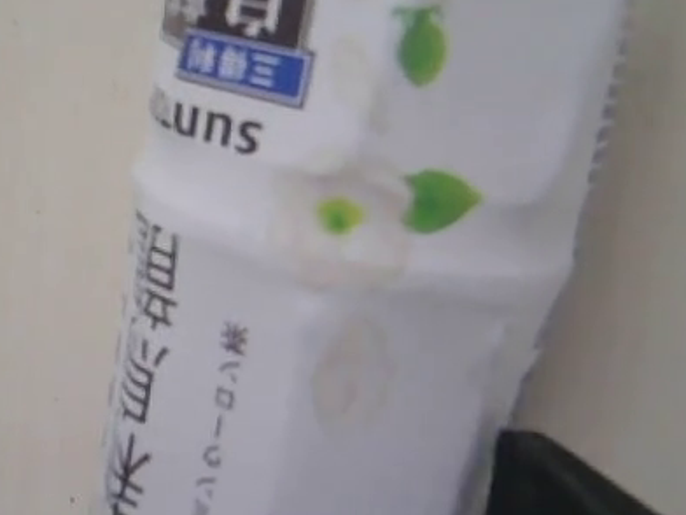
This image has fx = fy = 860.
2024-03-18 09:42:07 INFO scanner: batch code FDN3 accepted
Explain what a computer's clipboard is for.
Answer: It temporarily holds copied or cut data so that it can be pasted somewhere else.
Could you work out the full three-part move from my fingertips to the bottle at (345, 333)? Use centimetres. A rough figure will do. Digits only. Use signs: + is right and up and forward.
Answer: [1, 3, -1]
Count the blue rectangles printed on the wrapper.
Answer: Just one.
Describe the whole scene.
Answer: A white item with a printed wrapper lies on a plain, pale surface, filling much of the view. Its wrapper has green leaf pictures, faint pale flowers and dark lettering. Something black pokes in at the bottom right corner.
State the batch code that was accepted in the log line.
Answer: The accepted batch code was FDN3.
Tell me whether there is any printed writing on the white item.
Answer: Yes, there is.
